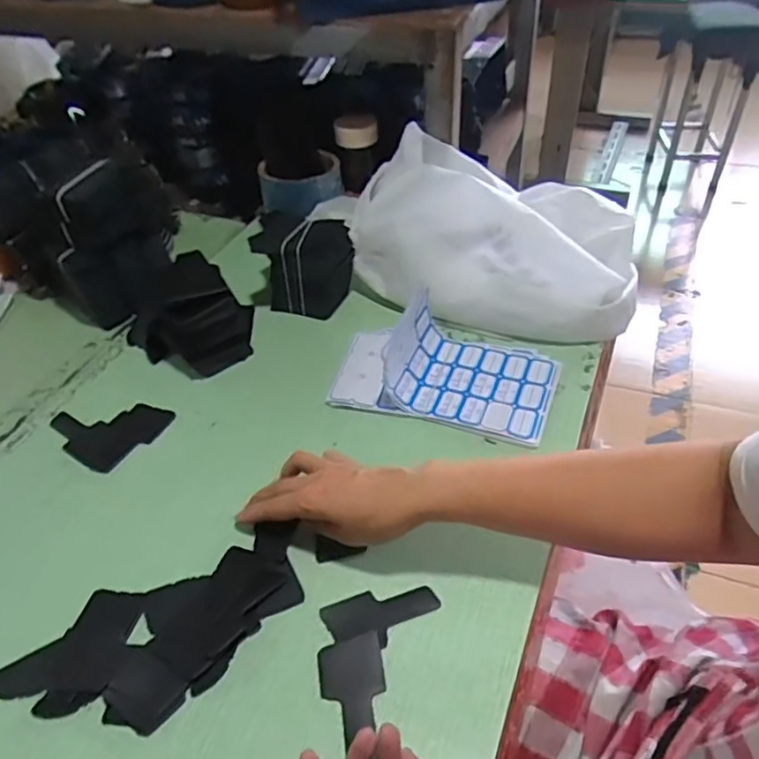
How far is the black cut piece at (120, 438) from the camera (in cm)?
61.5
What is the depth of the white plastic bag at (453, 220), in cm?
74.4
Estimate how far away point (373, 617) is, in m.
0.467
